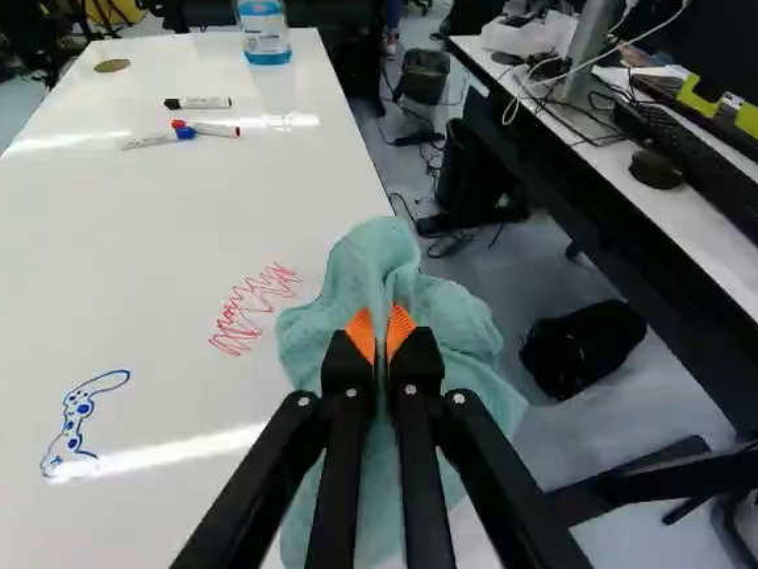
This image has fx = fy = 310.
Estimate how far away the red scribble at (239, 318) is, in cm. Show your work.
True span ≈ 11.4 cm
Edges: (214, 347), (285, 267)
Span in pixels = √((285 − 214)² + (347 − 267)²) = 107 px
Depth = focal length × true span / span in pixels = 310 × 11.4 / 107 = 33.0 cm
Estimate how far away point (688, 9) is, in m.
0.478
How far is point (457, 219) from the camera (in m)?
1.520
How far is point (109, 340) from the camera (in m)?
0.311
